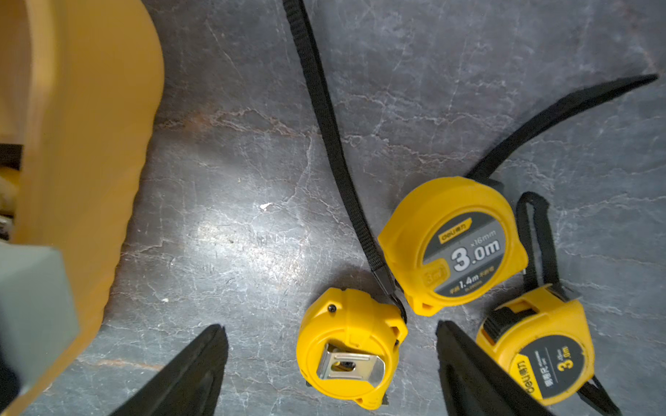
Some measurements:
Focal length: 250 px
**Is pixel (431,82) in front of pixel (300,265), as seen from the camera? (Y/N)**
Y

**What's the 3D distance pixel (559,298) to pixel (376,211)? Reply in plain English.**
approx 10.6 cm

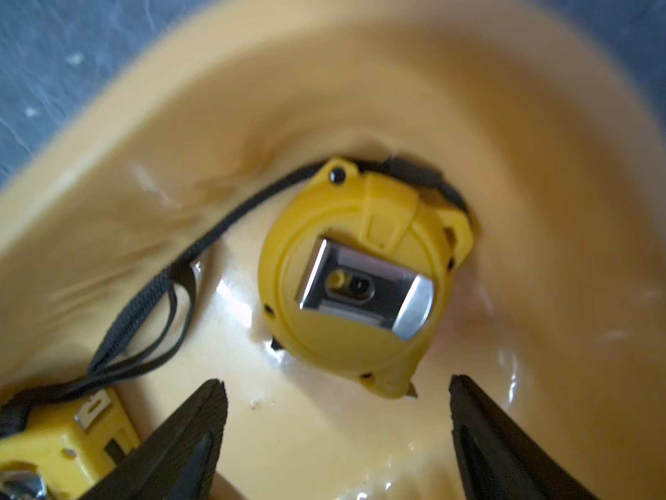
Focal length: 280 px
**Is pixel (80,361) in front of pixel (403,205), as seen from the camera? (Y/N)**
N

**What's the 3D distance pixel (80,361) to pixel (403,205)? Reply in plain English.**
approx 14.1 cm

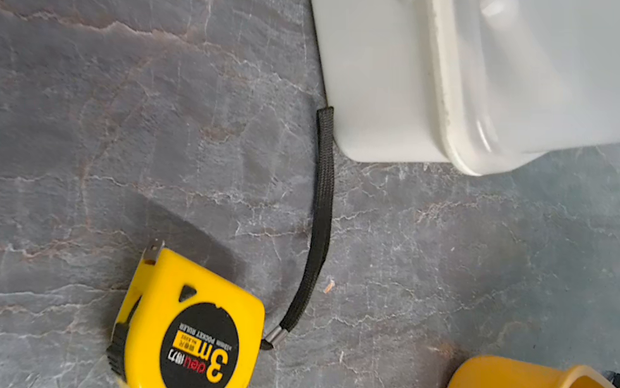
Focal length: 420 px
**Is pixel (128,382) in front of pixel (274,249), as seen from the camera? (Y/N)**
Y

**What's the 3D distance pixel (495,306) to pixel (491,333)? Reply in plain English.**
approx 2.0 cm

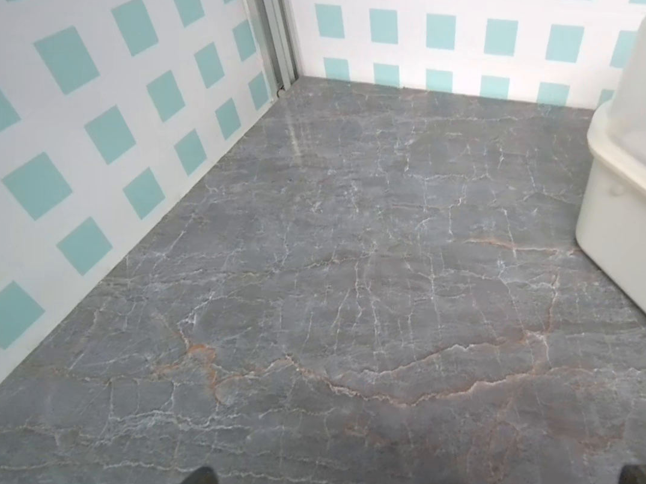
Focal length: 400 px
**Is pixel (170,20) in front of pixel (234,72), as seen from the camera? (Y/N)**
Y

**What's the 3D distance pixel (170,20) to pixel (1,292)? Reply in plain English.**
approx 23.0 cm

